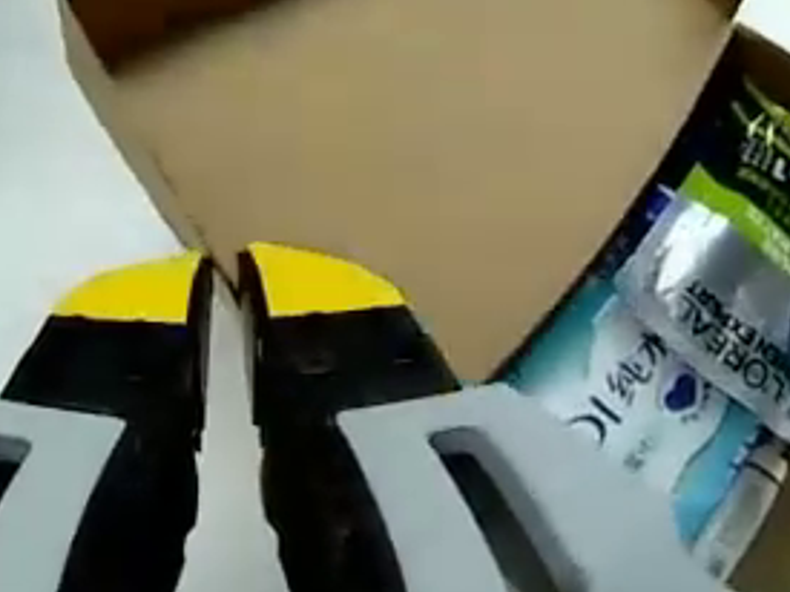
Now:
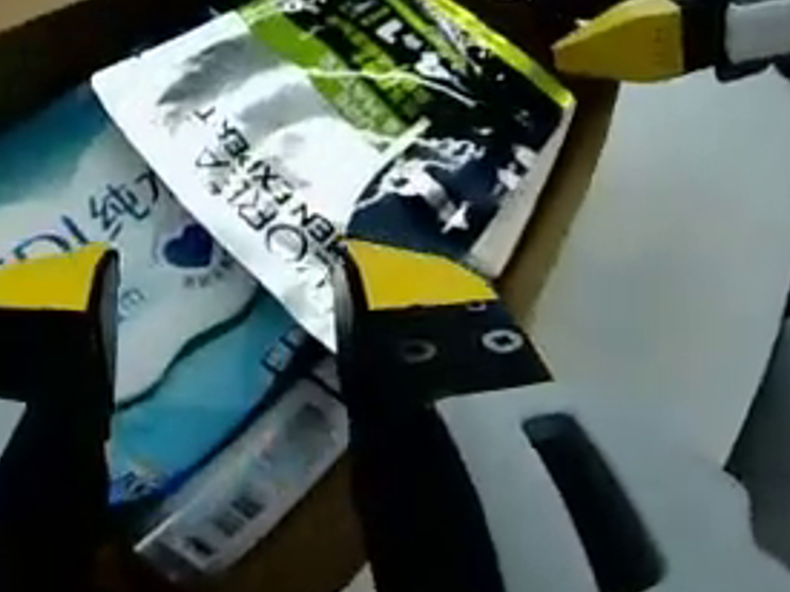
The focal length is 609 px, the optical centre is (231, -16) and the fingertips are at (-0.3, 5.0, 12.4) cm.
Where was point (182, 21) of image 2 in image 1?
[648, 207]
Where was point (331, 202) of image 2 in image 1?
[775, 331]
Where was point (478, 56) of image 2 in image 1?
out of view
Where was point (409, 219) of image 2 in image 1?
out of view
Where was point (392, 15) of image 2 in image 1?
[777, 155]
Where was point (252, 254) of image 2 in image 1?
[737, 387]
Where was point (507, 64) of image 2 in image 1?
out of view
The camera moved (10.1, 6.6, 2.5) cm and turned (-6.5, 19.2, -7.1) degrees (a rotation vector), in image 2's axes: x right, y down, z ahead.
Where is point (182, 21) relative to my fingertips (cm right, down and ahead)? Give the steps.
Match in image 1: (648, 207)
Lens distortion: too large to triangulate
Depth: about 22.4 cm
Right of the camera = (x - centre x) * depth / focal length = (182 - 231) * 22.4 / 609 = -1.8 cm
Down from the camera = (y - centre y) * depth / focal length = (21 - (-16)) * 22.4 / 609 = 1.4 cm
Offset = (right, down, depth) - fingertips = (-1.8, 1.4, 22.4) - (-0.3, 5.0, 12.4) = (-1.5, -3.6, 10.0) cm
Would the fingertips close on that exact spot? no
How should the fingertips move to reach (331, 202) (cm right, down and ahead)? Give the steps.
Match in image 1: (775, 331)
Lens distortion: too large to triangulate
Depth: about 17.2 cm
Right of the camera: about 3.0 cm
Down from the camera: about 6.5 cm
Offset = (right, down, depth) - fingertips = (3.0, 6.5, 17.2) - (-0.3, 5.0, 12.4) = (3.3, 1.5, 4.8) cm
Would the fingertips close on that exact spot? no
